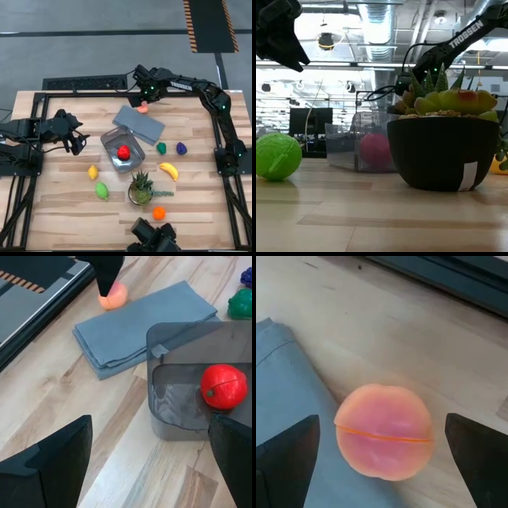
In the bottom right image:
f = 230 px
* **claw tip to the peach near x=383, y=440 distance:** 0.010 m.
